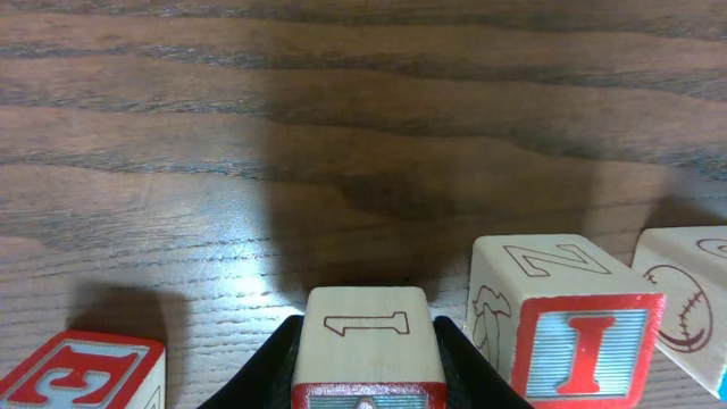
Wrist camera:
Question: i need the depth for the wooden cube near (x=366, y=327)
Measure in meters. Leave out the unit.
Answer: 0.080

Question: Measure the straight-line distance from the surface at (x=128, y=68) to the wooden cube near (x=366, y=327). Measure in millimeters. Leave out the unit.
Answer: 80

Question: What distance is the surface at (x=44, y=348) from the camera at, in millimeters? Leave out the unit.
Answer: 96

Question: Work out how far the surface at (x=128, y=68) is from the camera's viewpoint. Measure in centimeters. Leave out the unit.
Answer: 8.4

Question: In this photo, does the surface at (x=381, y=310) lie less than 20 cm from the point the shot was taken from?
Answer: yes

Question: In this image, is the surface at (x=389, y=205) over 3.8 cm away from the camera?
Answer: yes

